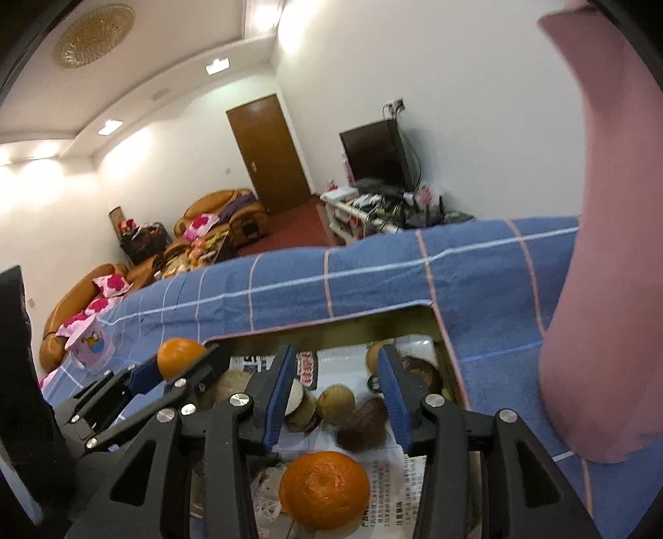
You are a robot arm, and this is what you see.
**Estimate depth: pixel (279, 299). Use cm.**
24.7cm

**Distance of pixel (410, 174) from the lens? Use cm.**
129.8cm

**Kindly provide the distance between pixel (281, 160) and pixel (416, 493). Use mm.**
4504mm

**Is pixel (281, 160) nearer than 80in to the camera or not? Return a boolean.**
false

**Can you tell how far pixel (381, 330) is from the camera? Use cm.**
19.1cm

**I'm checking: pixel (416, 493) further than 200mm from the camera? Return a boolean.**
false

